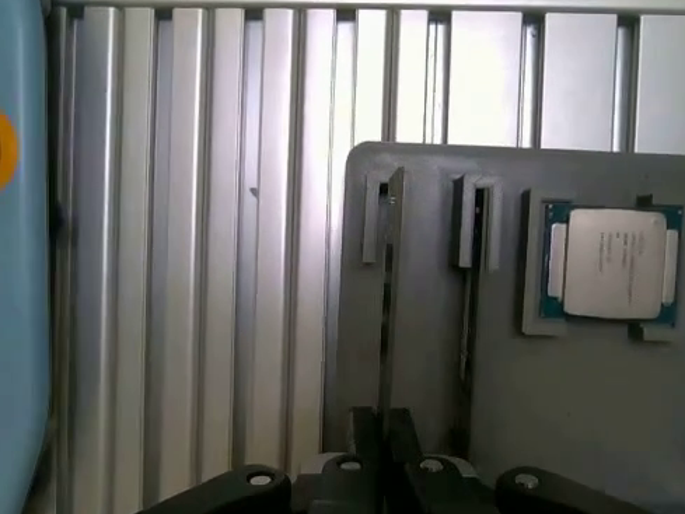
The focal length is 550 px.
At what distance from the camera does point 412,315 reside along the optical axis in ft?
0.76

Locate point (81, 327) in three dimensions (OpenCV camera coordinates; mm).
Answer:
(-117, 31, 245)

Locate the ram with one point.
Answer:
[384,321]

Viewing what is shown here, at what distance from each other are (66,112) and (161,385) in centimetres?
13.0

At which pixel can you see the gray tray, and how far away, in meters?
(589, 404), 0.228 meters

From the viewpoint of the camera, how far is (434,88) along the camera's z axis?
0.782 feet

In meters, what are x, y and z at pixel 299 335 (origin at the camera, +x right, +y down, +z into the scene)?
(-0.019, 0.034, 0.242)

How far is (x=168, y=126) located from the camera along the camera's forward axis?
0.24 metres

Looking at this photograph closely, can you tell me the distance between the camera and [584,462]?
0.751 feet

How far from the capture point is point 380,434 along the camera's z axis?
0.13m

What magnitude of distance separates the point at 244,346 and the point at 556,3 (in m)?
0.20

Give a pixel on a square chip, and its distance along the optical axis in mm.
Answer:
(611, 262), 213 mm

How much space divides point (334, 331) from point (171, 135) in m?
0.11

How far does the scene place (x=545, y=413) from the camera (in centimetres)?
22.9

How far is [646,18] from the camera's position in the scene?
23.2 cm

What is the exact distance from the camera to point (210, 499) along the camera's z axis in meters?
0.09

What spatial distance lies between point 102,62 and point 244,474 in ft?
0.69

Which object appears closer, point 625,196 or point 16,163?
point 16,163

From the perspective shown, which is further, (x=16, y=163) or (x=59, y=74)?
(x=59, y=74)
